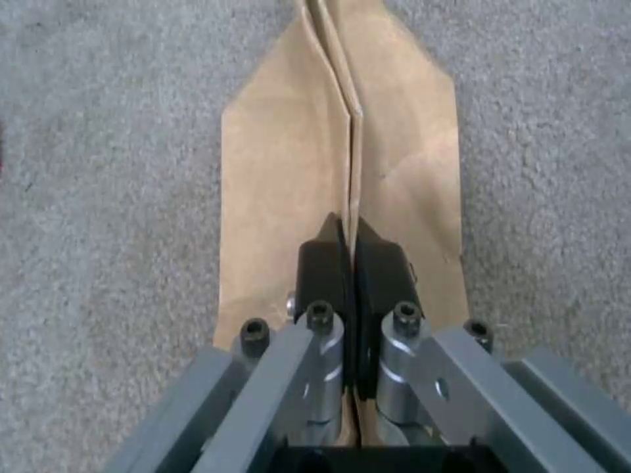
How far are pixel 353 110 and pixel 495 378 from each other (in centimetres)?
9.7

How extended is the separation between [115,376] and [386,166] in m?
0.13

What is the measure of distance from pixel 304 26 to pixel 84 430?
16.1cm

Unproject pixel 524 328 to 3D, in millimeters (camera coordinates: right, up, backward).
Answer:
(86, -29, -131)

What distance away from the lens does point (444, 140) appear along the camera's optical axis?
0.477 feet

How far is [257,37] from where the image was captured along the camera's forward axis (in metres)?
0.17

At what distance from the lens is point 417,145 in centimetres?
14.6

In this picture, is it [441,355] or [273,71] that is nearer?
[441,355]

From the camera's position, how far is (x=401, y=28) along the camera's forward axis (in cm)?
15.9

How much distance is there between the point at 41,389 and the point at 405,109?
18.0 centimetres

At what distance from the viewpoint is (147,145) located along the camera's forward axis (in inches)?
6.11

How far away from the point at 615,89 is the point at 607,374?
4.13 inches

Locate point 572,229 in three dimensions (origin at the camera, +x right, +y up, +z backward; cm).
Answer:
(11.3, 0.2, -14.0)

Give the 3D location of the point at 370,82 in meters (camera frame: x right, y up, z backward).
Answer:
(0.026, 0.055, -0.153)

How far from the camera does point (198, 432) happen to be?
0.222 ft

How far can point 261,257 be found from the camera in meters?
0.14

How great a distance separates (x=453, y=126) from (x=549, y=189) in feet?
0.16

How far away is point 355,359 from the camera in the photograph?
0.330 ft

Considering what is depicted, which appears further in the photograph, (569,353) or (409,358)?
(569,353)

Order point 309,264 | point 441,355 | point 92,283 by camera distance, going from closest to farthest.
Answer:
1. point 441,355
2. point 309,264
3. point 92,283

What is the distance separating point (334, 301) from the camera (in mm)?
96

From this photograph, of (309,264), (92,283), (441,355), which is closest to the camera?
(441,355)

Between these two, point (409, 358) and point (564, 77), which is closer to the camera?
point (409, 358)
